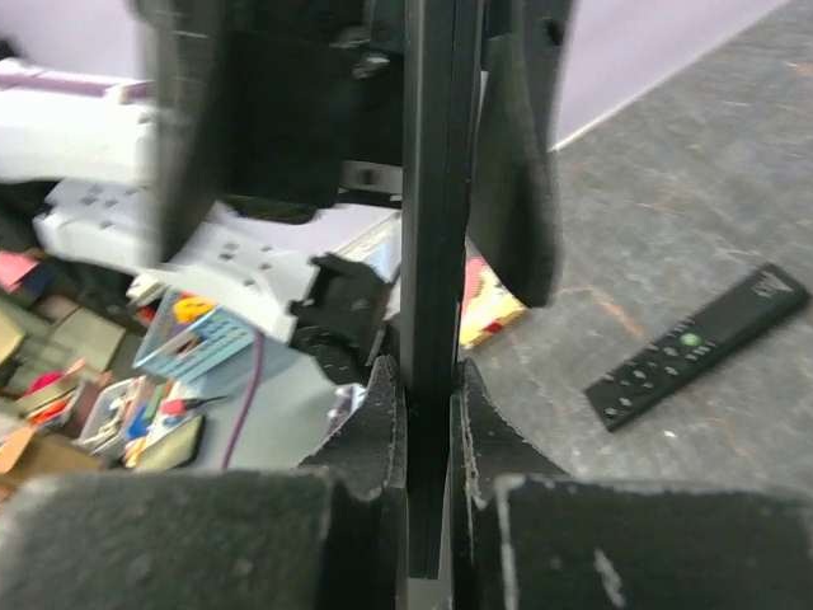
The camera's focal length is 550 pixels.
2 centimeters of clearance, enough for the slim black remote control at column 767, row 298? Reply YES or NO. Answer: NO
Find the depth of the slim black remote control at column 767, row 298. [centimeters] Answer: It's about 34.3 centimeters away.
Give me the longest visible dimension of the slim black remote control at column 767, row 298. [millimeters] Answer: That's around 149 millimeters.
